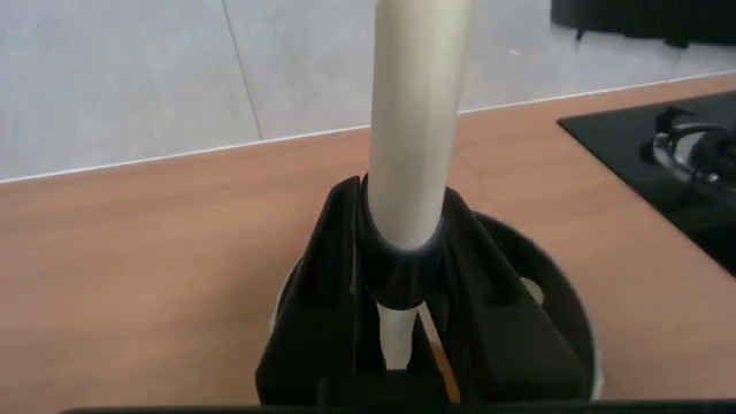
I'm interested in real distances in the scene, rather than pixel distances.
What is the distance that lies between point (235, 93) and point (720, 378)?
27.77 inches

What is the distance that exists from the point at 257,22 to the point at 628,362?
62.6 cm

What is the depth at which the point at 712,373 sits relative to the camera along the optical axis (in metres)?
0.348

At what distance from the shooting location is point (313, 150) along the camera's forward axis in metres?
0.638

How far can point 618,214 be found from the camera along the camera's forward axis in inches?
20.11

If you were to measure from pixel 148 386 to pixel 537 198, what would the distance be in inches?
20.58

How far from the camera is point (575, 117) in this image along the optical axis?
2.317ft

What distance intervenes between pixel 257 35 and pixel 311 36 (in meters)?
0.081

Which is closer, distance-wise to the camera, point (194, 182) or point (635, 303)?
point (635, 303)

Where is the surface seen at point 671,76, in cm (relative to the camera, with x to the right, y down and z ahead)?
(67.4, -30.0, 80.9)

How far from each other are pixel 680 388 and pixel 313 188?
18.62 inches

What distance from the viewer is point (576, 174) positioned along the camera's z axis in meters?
0.582

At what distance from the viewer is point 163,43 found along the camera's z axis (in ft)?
1.775

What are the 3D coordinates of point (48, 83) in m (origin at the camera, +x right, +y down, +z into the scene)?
(-0.466, -0.190, 0.544)

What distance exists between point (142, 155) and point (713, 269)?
2.795 feet

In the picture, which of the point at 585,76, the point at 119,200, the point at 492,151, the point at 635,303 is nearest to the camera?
the point at 635,303

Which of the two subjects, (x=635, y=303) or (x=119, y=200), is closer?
(x=635, y=303)

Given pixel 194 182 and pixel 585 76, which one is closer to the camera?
pixel 194 182

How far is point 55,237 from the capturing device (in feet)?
1.589

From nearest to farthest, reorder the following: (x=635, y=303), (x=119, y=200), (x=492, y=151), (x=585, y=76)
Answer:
1. (x=635, y=303)
2. (x=119, y=200)
3. (x=492, y=151)
4. (x=585, y=76)

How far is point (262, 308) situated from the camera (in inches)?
15.73

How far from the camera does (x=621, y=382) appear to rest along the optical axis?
0.344 meters

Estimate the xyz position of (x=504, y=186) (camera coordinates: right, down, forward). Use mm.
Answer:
(209, -38, 560)
